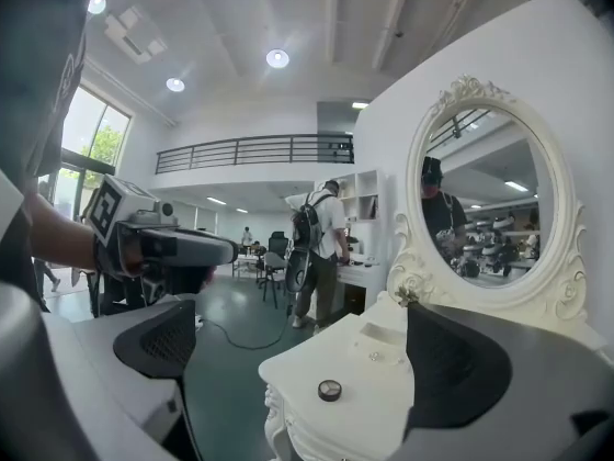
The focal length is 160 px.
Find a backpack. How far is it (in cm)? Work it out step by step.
Location: (307, 226)
Endpoints: (293, 217), (319, 223)
Span in the image = sqrt((319 - 293)**2 + (223 - 217)**2) = 27 px
Actual span ~ 25.3 cm
Distance = focal length * actual span / span in the image = 160 * 25.3 / 27 = 149.9 cm
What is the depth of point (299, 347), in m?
0.436
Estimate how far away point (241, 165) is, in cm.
393.0
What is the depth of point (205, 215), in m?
5.403
